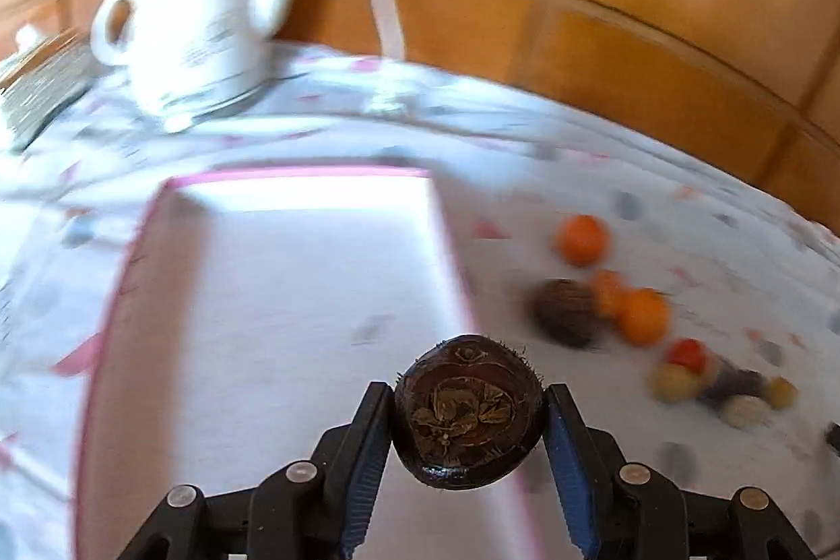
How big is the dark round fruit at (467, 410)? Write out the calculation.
True size ~ 4.4 cm
Opposite edges: (409, 470), (521, 357)
Apparent size = sqrt((521 - 409)**2 + (470 - 357)**2) = 159 px
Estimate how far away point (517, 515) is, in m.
0.14
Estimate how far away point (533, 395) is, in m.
0.11
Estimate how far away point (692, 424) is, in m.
0.23
